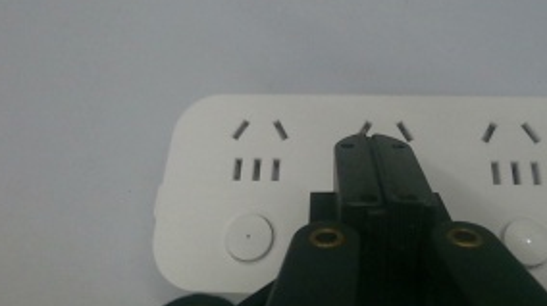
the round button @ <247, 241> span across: 0.014 m
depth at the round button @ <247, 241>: 0.128 m
